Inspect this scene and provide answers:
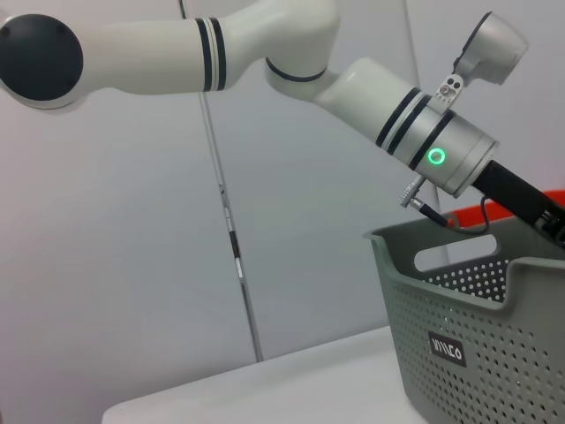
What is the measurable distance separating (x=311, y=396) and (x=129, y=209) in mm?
398

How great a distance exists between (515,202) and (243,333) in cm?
53.2

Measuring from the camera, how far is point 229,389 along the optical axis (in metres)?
0.80

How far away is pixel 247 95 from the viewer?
0.88 metres

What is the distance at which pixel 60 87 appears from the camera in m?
0.44

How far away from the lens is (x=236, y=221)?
88.1cm

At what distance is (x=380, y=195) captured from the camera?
933mm

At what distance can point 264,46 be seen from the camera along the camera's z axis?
19.42 inches

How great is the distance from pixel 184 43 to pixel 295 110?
0.44 m

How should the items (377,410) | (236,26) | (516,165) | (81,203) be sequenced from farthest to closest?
(81,203) > (516,165) > (377,410) > (236,26)

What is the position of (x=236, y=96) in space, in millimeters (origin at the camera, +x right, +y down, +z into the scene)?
(-85, -191, 874)

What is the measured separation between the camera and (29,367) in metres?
0.83

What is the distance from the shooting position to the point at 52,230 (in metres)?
0.83

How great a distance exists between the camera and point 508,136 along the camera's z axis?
0.75 meters

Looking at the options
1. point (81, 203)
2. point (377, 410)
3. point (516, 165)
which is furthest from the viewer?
point (81, 203)

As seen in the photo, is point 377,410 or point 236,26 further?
point 377,410

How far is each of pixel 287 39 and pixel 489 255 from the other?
37.7cm

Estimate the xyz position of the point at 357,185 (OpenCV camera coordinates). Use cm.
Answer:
(12.1, -4.9, 92.3)

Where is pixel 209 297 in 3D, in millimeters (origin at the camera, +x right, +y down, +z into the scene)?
(-129, 137, 877)

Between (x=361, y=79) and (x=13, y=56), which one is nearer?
(x=13, y=56)

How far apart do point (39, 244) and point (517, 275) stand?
2.336ft

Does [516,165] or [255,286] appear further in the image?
[255,286]

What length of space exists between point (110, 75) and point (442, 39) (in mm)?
568
